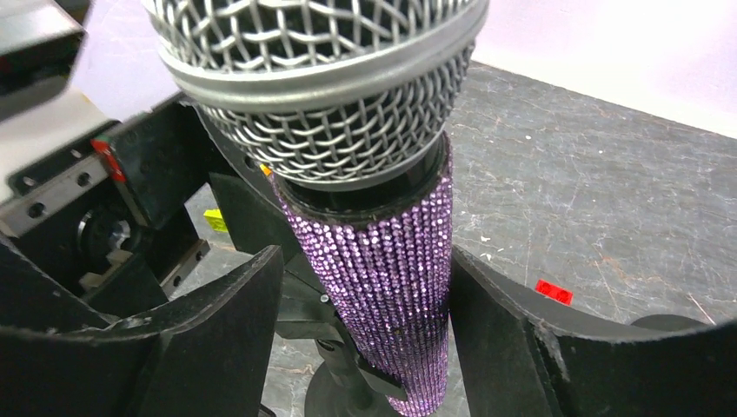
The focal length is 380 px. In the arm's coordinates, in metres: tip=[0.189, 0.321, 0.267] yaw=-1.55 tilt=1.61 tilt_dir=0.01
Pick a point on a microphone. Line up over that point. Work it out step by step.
Microphone: at (323, 78)
Going straight down, the gripper lands at: (391, 411)
Offset right in the image ~ 0.005 m, ignoring height (the point only appears left of the landing spot because of the viewpoint)
Offset up in the image ~ -0.042 m, ignoring height (the point only appears above the landing spot because of the viewpoint)
Image right, in the arm's axes = (cos(yaw), sin(yaw)) = (cos(-1.55), sin(-1.55)) = (0.021, -1.000)
Image up, in the arm's axes = (-sin(yaw), cos(yaw)) = (1.000, 0.021)
Move = offset right * image right + offset up * image up = 0.005 * (0.021, -1.000) + (-0.042) * (1.000, 0.021) = (-0.042, -0.006) m
Goal = tip + move = (0.189, 0.321) + (-0.042, -0.006) = (0.147, 0.315) m
Distance to move = sqrt((-0.042)**2 + (-0.006)**2) = 0.042 m
Lined up already (within 0.02 m)? 0.042 >= 0.02, so no
